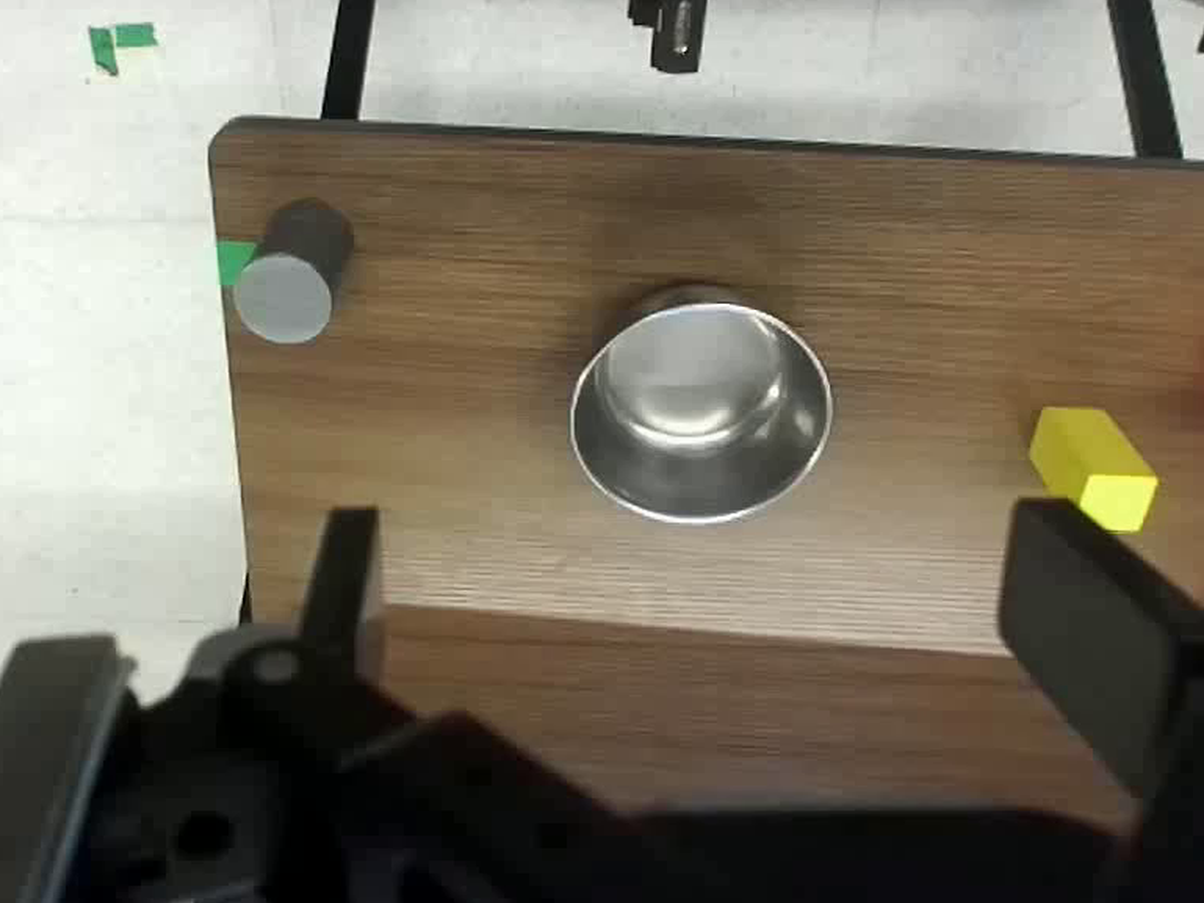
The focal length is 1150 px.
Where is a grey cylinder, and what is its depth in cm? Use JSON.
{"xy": [285, 287], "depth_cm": 49.1}
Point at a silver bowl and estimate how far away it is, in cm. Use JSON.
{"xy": [703, 393], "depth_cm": 57.3}
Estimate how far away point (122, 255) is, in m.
1.350
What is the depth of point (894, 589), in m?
0.634
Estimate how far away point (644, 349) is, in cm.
56.3
